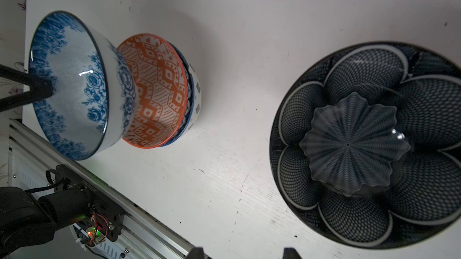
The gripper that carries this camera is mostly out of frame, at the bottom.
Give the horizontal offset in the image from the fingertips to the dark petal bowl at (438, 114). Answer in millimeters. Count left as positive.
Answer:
-120
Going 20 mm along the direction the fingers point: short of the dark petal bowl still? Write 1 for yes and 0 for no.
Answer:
1
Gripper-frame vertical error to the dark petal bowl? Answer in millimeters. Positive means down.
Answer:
-57
